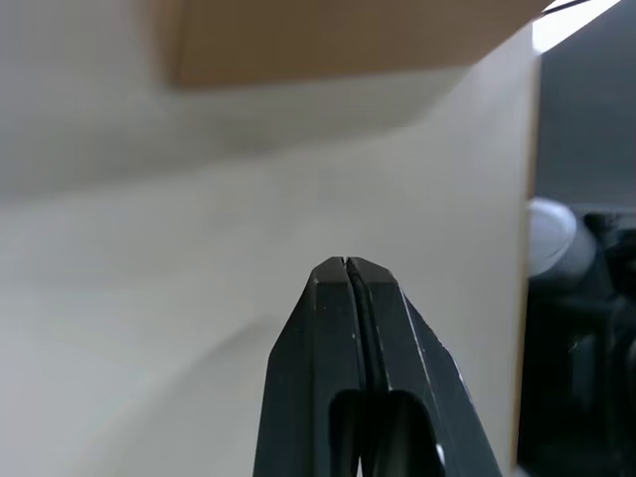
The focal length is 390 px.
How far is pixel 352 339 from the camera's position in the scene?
6.4 centimetres

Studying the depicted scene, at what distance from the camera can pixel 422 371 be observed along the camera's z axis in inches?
2.37

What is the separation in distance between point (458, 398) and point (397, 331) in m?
0.014

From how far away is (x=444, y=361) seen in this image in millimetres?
63

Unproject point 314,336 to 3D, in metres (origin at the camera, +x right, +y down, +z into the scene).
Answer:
(-0.001, 0.015, 0.063)

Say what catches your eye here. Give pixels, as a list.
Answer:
- box (348,41)

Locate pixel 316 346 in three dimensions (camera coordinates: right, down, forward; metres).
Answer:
(0.000, 0.017, 0.061)

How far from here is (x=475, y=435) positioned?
0.178ft

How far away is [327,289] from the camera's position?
72 millimetres

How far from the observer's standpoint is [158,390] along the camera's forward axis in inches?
3.55

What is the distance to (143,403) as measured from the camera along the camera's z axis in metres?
0.089

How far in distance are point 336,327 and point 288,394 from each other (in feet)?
0.043

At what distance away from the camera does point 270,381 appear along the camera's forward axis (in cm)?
6.1

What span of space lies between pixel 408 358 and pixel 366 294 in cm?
1.5
